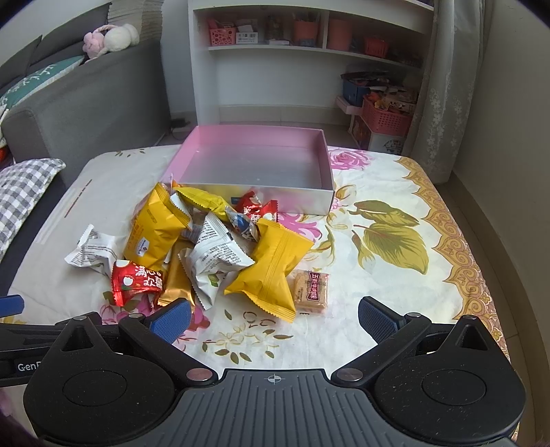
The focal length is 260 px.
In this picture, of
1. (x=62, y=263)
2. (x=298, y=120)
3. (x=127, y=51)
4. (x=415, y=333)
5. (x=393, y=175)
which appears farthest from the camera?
(x=298, y=120)

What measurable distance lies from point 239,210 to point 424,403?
32.1 cm

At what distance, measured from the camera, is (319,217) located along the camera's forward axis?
1.194 feet

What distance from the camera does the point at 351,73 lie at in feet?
3.337

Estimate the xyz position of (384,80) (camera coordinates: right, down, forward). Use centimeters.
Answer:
(47.8, -68.7, 89.5)

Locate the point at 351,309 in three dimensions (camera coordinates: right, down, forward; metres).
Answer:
(0.085, 0.080, 0.270)

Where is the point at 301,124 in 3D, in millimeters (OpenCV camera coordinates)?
(141, -601, 1264)

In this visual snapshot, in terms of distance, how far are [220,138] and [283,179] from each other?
6.84 inches

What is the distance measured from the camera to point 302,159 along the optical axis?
46.1 centimetres

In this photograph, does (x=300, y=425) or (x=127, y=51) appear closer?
(x=300, y=425)

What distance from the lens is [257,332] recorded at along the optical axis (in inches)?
9.85

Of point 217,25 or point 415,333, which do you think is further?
point 217,25

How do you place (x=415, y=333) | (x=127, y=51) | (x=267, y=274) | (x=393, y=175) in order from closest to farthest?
1. (x=415, y=333)
2. (x=267, y=274)
3. (x=393, y=175)
4. (x=127, y=51)

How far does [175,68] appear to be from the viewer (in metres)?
0.970

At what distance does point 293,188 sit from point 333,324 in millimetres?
178

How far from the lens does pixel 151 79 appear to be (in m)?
0.844

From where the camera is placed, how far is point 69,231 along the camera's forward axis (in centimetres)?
33.3

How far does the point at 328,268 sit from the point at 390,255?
94mm

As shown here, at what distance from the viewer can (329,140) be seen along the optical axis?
3.863 feet

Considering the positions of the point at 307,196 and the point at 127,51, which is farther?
the point at 127,51

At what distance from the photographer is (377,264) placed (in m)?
0.312

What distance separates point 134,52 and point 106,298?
0.912 m

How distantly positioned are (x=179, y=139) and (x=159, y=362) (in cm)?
125.1
